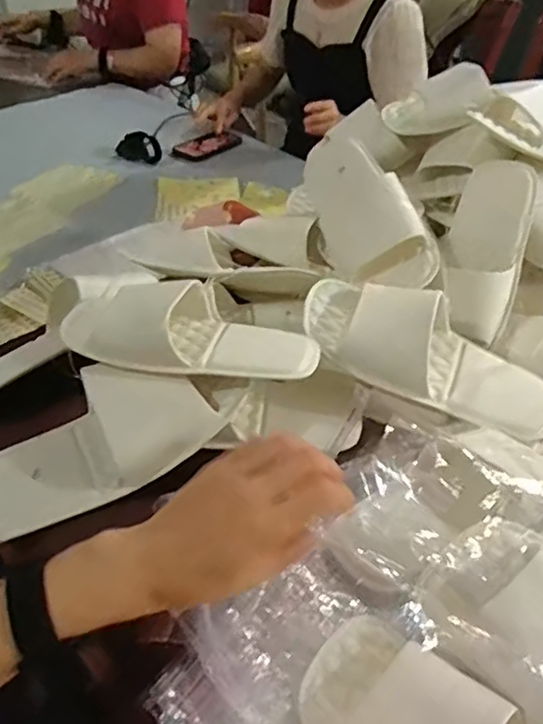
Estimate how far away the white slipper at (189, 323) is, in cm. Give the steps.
Edges: (59, 330), (317, 344)
Physical size across the view ≈ 23.4 cm
Apparent size = √((317 - 59)² + (344 - 330)²) = 258 px
Focal length ≈ 630 px
Depth = focal length × physical size / apparent size = 630 × 23.4 / 258 = 57.1 cm
